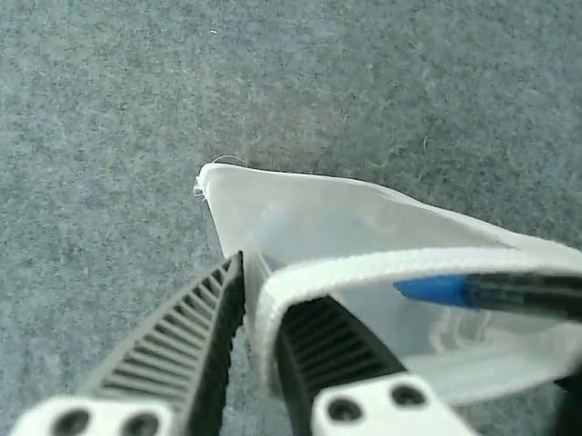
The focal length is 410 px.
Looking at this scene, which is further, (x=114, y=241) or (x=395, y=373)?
(x=114, y=241)

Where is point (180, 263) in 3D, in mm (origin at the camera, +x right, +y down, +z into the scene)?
(-76, 29, 284)

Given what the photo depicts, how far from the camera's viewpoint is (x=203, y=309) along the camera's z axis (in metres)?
0.108

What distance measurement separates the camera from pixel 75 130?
0.921ft

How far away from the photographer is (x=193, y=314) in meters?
0.104

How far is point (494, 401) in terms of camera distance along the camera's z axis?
30.0cm

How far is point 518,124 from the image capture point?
12.28 inches

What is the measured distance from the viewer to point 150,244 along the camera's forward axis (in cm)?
28.2

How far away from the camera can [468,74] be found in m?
0.310

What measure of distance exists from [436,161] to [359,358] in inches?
9.68

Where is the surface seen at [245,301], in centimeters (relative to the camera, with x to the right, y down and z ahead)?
(-1.5, 2.7, 13.7)

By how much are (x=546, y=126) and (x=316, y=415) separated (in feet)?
1.066

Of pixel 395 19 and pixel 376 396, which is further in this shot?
pixel 395 19

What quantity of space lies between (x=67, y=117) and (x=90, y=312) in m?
0.133

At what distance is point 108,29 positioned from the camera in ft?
0.941

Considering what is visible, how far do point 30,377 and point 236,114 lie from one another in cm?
22.3

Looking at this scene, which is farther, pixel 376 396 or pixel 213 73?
pixel 213 73
